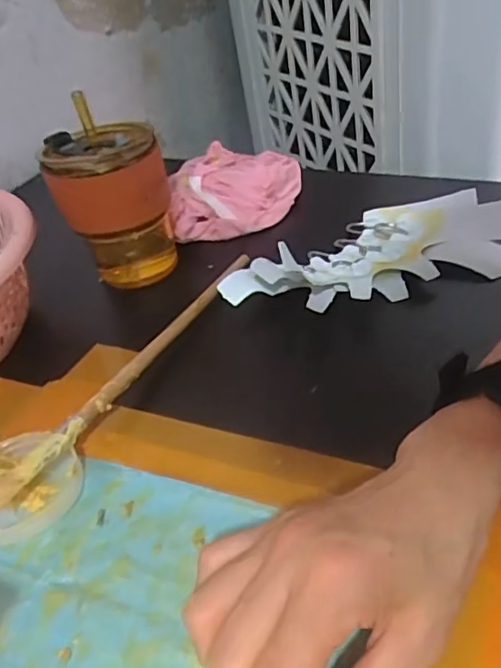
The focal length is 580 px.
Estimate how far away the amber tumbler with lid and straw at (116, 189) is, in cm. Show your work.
Opposite edges: (71, 92), (164, 278)
Physical size: about 16.2 cm
Size in pixels = sqrt((164 - 71)^2 + (278 - 92)^2) = 208 px
Depth = focal length * physical size / size in pixels = 580 * 16.2 / 208 = 45.2 cm
